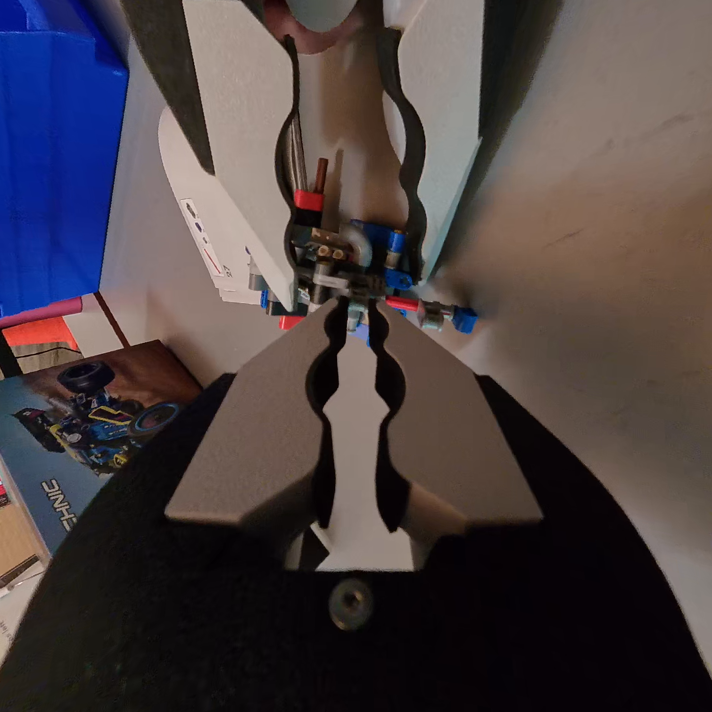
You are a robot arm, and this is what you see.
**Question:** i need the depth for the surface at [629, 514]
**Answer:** 15 cm.

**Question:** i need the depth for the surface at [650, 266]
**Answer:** 13 cm.

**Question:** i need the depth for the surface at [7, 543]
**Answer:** 31 cm.

